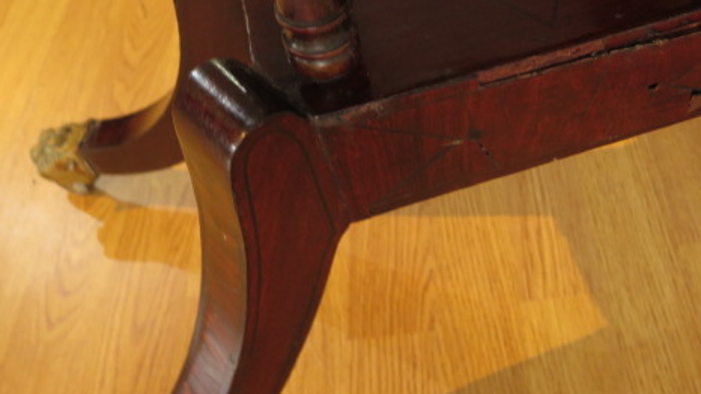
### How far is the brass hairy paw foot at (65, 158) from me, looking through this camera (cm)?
103.9

